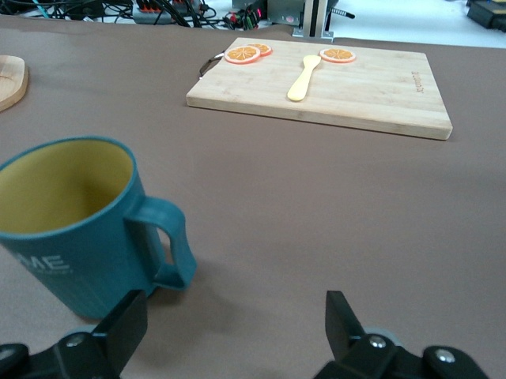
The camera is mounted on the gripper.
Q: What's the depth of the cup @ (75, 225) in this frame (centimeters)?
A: 14.6 cm or so.
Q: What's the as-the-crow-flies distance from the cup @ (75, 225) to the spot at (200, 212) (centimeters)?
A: Just about 13.8 cm.
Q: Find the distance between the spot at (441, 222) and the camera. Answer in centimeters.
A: It's about 26.8 cm away.
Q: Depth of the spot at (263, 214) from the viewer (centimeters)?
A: It's roughly 27.6 cm from the lens.
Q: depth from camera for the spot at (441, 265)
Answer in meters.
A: 0.237 m or so.
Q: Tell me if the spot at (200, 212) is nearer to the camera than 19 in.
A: yes
